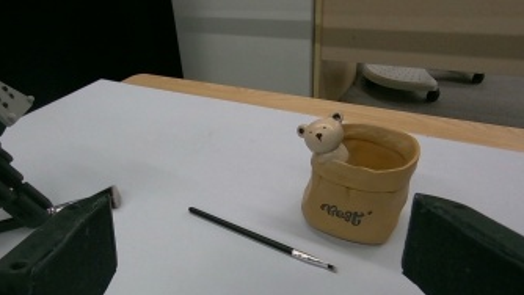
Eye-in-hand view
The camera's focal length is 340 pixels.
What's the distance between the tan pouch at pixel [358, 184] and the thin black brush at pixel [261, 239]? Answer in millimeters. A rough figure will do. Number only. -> 96
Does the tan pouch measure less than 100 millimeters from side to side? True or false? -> true
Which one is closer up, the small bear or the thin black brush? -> small bear
